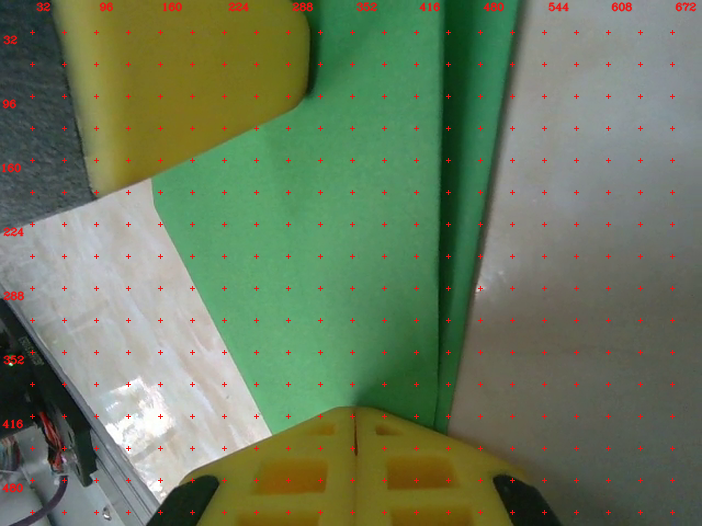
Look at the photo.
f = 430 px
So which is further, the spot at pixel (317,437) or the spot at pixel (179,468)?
The spot at pixel (179,468)
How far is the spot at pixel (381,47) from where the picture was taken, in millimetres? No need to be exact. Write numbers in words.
Sixty-three millimetres
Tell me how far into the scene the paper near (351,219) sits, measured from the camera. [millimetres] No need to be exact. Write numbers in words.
Seventy-seven millimetres
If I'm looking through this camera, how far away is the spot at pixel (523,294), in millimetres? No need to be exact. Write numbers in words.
Sixty-two millimetres
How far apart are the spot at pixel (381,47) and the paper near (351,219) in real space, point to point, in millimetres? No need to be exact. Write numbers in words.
Twenty-eight millimetres
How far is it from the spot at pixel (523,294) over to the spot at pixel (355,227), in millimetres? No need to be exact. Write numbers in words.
Thirty millimetres
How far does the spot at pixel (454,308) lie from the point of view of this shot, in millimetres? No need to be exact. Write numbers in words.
Sixty-nine millimetres
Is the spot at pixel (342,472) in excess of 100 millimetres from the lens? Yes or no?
No
